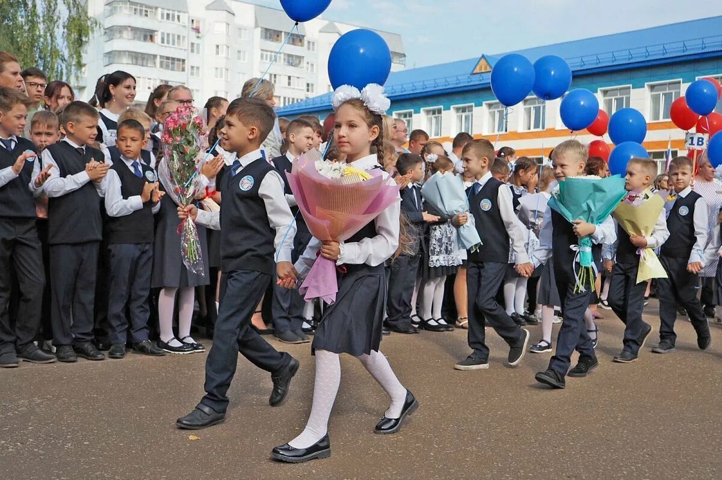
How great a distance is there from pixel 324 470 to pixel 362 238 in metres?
1.33

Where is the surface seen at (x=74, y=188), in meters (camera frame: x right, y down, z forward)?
(-2.32, -0.42, 6.30)

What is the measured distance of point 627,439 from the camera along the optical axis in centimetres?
466

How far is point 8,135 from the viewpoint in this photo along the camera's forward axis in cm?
621

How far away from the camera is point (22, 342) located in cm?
627

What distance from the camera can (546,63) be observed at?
14086 millimetres

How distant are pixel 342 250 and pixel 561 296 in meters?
2.77

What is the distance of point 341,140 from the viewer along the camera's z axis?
4.59 meters

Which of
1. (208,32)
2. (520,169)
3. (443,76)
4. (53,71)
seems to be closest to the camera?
(520,169)

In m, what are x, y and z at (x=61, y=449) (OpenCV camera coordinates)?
(-1.60, 1.12, 4.14)

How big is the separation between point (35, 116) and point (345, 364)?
11.3 feet

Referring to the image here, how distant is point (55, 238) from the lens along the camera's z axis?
20.9ft

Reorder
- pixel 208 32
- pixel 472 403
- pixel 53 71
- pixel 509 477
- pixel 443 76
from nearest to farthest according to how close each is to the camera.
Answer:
pixel 509 477 → pixel 472 403 → pixel 53 71 → pixel 443 76 → pixel 208 32

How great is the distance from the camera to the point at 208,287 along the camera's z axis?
7.93 metres

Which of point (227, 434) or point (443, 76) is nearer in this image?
point (227, 434)

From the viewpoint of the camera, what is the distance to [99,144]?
6.87m

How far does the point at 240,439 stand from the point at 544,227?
3.39m

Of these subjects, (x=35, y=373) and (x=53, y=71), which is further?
(x=53, y=71)

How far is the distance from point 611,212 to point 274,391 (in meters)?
3.36

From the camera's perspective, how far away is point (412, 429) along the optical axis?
4.75 m

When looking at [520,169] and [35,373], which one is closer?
[35,373]

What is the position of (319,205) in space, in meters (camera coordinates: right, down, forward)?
(-0.22, -0.19, 4.23)

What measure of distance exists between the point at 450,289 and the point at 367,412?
4.73m
